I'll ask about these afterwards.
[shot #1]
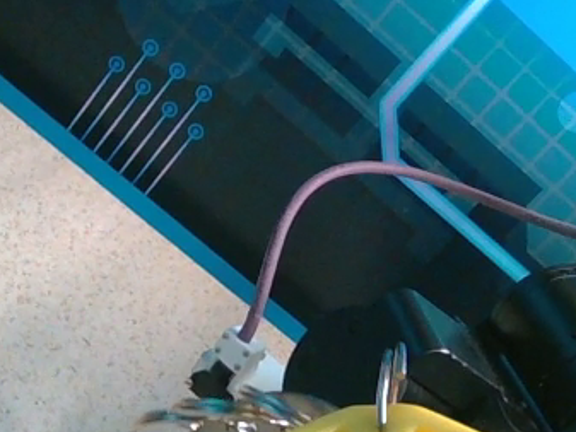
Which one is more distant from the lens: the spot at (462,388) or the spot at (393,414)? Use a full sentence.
Comparing the spot at (462,388) with the spot at (393,414), the object at greater depth is the spot at (462,388).
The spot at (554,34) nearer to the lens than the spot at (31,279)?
Nope.
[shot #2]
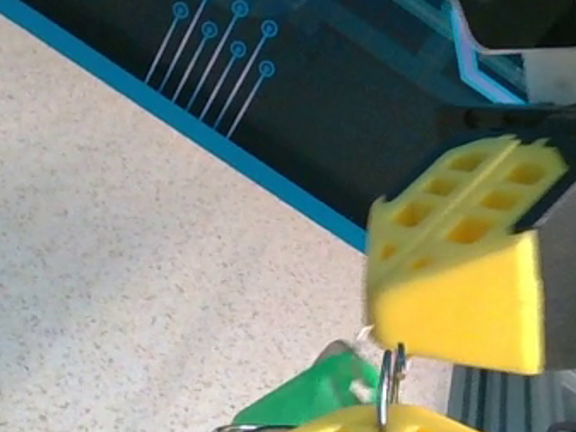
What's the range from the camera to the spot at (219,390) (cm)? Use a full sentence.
The distance between the lens and the spot at (219,390) is 47.8 centimetres.
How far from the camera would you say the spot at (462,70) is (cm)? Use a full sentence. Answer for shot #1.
The z-distance from the camera to the spot at (462,70) is 66.5 centimetres.
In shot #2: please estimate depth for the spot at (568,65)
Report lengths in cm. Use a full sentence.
The distance from the camera to the spot at (568,65) comes out to 19.3 centimetres.
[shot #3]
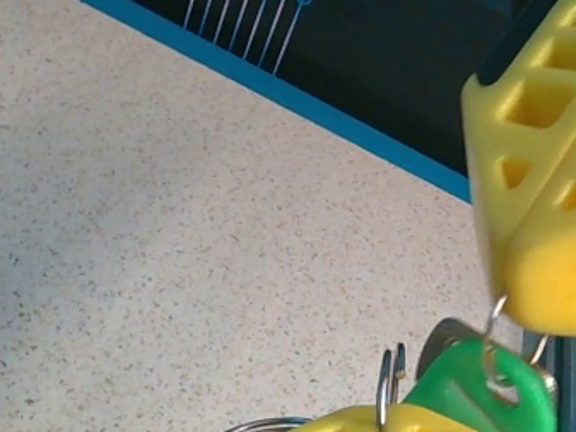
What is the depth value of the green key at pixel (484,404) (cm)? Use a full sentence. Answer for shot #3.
The depth of the green key at pixel (484,404) is 9.8 centimetres.
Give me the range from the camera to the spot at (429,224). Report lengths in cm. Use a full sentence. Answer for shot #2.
From the lens, the spot at (429,224) is about 15.7 centimetres away.
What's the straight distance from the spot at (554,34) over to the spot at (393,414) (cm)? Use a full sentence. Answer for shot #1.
The distance separating the spot at (554,34) and the spot at (393,414) is roughly 63.9 centimetres.
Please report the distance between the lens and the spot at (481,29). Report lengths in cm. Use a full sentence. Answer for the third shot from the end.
Measured from the camera, the spot at (481,29) is 64.9 centimetres away.
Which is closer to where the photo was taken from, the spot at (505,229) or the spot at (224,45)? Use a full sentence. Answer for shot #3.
Of the spot at (224,45) and the spot at (505,229), the one nearer the lens is the spot at (505,229).
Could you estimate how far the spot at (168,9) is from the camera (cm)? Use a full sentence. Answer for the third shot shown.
From where the picture was taken, the spot at (168,9) is about 73.8 centimetres away.
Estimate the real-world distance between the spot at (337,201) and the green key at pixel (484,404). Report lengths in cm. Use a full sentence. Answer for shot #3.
The spot at (337,201) and the green key at pixel (484,404) sit about 50.0 centimetres from each other.
